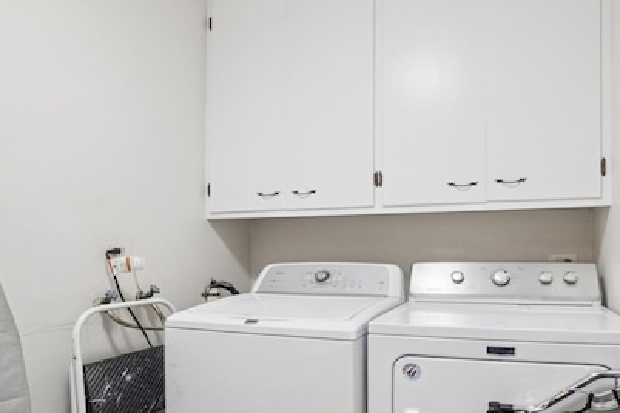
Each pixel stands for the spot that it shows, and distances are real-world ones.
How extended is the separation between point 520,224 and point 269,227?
1496 millimetres

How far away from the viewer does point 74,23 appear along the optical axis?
1.82 meters

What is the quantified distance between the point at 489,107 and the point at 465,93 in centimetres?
13

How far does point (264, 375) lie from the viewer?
4.85 ft

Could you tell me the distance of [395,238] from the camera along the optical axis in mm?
2239

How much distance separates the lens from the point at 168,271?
212 centimetres

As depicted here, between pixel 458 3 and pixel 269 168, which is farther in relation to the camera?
pixel 269 168

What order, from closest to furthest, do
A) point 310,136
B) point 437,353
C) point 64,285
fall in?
point 437,353
point 64,285
point 310,136

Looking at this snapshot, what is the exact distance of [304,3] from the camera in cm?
214

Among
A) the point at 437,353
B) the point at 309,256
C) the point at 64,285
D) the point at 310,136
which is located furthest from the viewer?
the point at 309,256

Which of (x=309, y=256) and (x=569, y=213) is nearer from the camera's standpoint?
(x=569, y=213)

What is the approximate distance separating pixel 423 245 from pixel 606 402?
4.04 feet

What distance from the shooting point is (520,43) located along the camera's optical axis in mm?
1657

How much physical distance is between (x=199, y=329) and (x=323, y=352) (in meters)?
0.52

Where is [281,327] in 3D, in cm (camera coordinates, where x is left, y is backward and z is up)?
(9, -147, -44)

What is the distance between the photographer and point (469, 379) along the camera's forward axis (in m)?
1.21

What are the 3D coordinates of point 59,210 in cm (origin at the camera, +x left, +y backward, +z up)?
(92, -171, -2)

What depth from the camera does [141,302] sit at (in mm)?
1769

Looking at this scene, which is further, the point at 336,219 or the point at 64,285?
the point at 336,219

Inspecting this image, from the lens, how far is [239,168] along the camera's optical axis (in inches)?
89.8

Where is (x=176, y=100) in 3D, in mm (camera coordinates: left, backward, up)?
(645, -2241, 520)

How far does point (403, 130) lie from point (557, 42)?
715 millimetres

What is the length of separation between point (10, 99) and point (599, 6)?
2.18 m
